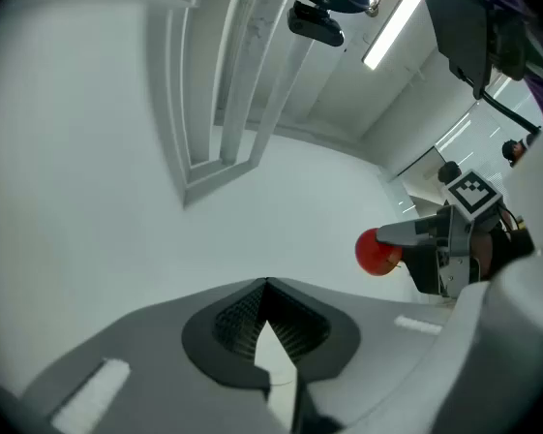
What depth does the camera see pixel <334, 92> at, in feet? 6.6ft
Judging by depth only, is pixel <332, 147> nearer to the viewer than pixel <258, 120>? No
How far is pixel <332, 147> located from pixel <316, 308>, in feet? 8.5ft
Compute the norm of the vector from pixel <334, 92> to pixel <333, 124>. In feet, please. 2.2ft
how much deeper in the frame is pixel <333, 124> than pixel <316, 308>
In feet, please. 8.4ft
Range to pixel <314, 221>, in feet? 3.6ft
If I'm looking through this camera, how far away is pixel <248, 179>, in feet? 3.5ft
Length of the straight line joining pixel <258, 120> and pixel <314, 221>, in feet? 5.0ft
